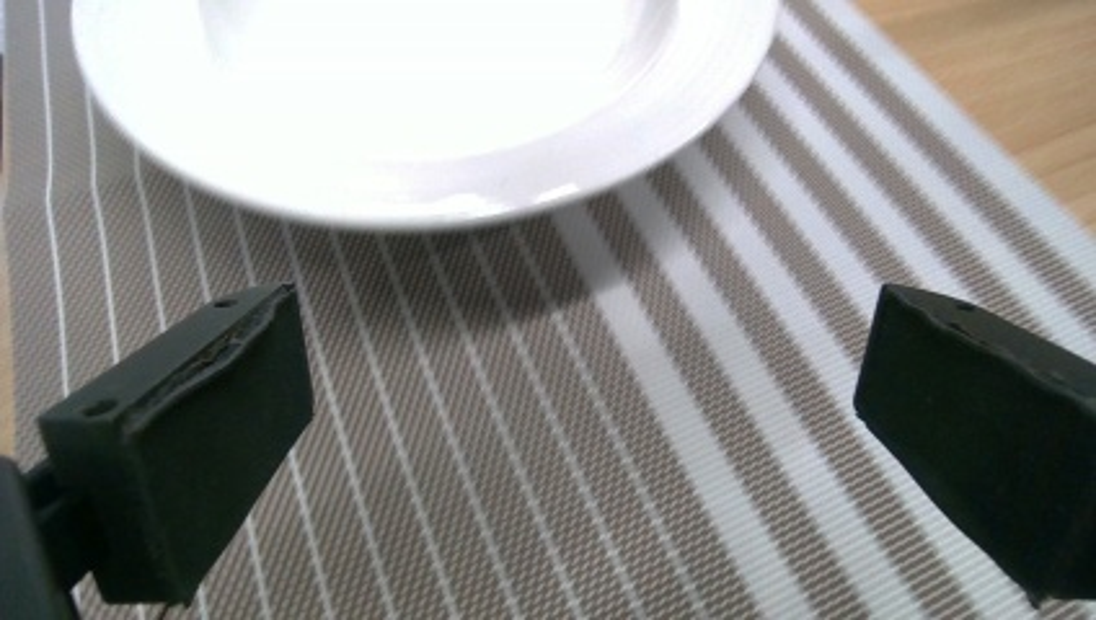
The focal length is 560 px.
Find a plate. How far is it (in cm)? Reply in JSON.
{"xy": [427, 104], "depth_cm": 18.6}
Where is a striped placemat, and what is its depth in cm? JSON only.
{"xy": [557, 437], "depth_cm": 14.2}
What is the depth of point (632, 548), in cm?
13.1
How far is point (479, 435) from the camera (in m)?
0.142
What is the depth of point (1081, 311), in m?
0.160
